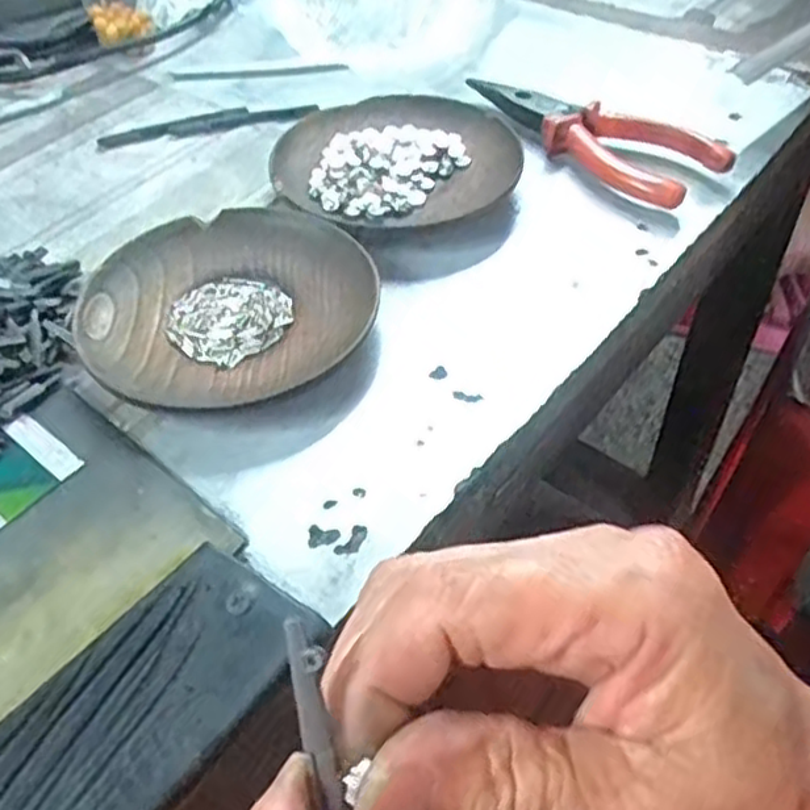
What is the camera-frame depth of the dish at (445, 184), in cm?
40.0
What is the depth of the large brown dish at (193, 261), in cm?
33.5
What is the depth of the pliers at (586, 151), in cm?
41.6
